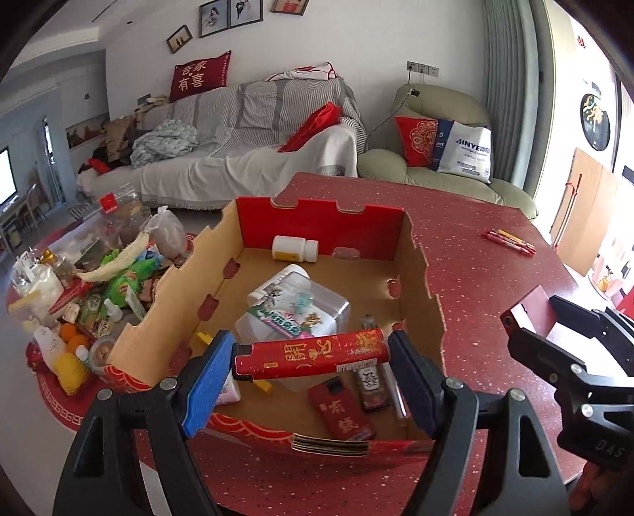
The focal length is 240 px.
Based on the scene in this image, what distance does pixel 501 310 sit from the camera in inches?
10.91

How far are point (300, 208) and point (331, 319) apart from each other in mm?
189

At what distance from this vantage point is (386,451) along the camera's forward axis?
3.80 inches

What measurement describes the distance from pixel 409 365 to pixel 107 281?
0.613 metres

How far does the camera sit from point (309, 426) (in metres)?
0.183

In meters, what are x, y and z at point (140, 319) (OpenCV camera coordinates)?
(-0.335, 0.094, 0.389)

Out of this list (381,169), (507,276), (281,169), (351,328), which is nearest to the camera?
(351,328)

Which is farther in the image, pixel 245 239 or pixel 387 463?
pixel 245 239

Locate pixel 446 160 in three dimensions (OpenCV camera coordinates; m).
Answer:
(0.696, -0.567, 1.015)

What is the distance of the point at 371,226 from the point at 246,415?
0.279m

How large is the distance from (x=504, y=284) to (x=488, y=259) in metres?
0.068

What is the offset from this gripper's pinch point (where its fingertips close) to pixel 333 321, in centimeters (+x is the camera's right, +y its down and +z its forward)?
(1.9, 0.5, 6.1)

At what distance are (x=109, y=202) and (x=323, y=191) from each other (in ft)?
1.997

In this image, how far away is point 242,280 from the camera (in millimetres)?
328

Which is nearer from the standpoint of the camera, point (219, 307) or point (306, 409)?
point (306, 409)

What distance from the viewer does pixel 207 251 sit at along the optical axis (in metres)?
0.276

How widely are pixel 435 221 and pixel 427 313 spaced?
0.352 metres

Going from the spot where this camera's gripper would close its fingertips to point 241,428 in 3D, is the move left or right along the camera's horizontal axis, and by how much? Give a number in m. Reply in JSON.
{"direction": "left", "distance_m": 0.036}

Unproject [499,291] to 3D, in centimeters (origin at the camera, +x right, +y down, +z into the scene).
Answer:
(30.6, 3.2, 30.8)

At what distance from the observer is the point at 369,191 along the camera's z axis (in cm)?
58.6

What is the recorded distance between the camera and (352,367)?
10.8 centimetres

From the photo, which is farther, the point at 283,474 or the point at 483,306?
the point at 483,306

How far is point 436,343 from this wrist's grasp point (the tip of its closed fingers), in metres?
0.110

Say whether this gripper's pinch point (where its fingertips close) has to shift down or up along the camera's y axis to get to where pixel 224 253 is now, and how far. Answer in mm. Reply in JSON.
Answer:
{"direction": "up", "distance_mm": 59}

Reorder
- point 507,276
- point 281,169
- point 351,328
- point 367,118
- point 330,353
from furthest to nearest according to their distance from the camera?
point 367,118, point 281,169, point 507,276, point 351,328, point 330,353

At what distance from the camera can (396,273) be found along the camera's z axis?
33.3cm

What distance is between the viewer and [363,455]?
0.098 metres
